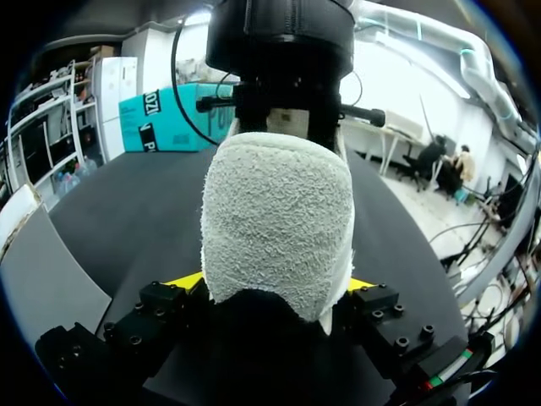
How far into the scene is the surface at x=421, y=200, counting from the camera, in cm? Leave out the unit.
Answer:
203.5
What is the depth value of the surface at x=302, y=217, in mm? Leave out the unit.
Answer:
60
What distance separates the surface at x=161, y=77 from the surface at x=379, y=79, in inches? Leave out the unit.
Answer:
159.8
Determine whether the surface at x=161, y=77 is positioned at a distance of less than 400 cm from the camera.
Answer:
Yep.
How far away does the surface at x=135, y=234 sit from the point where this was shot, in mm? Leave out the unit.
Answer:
155
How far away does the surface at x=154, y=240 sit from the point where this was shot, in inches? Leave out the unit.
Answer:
6.0
